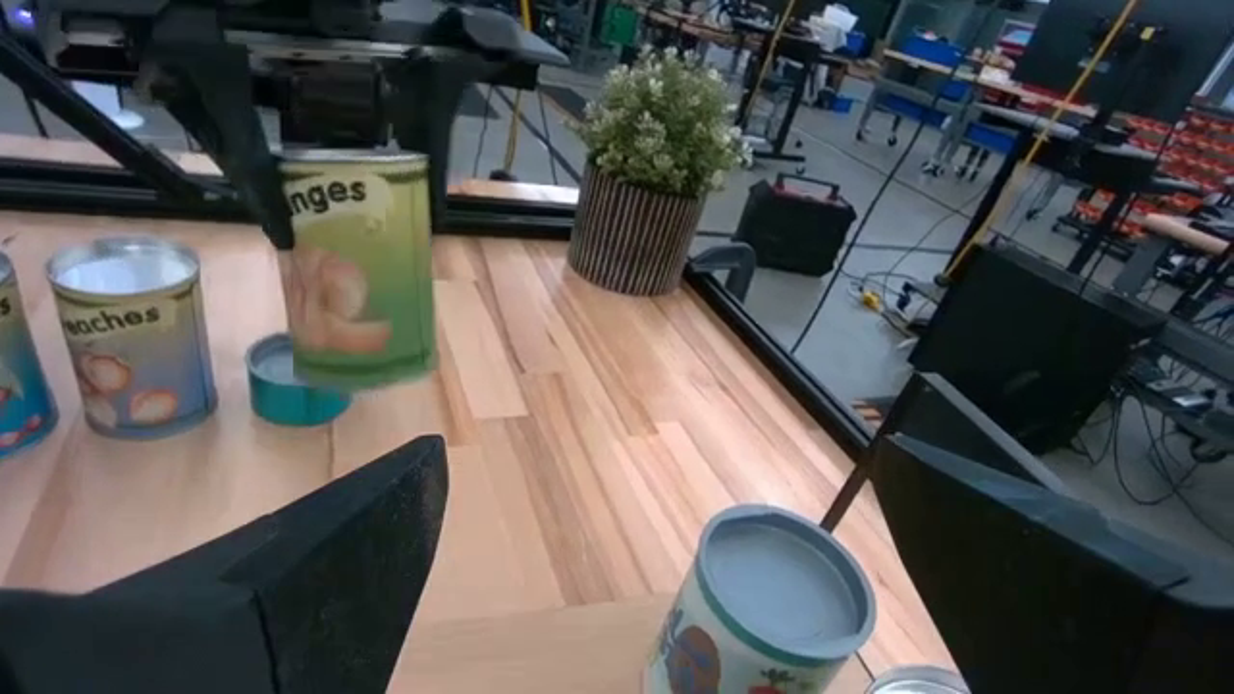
From the image, estimate how long the peach can at (128, 357) really is.
a. 18.1 centimeters
b. 11.6 centimeters
c. 7.4 centimeters
d. 28.3 centimeters
-> b.
How far into the scene is the shelf can at (772, 598), counting from the camera?
a. 22.1 centimeters
b. 38.0 centimeters
-> a.
Find which of the green-labelled can at (357, 270) and the peach can at (128, 357) lies farther from the camera.
a. the peach can
b. the green-labelled can
-> a.
how far between the green-labelled can at (357, 270) and the shelf can at (772, 598)
a. 20.6 centimeters
b. 40.8 centimeters
c. 81.0 centimeters
-> a.
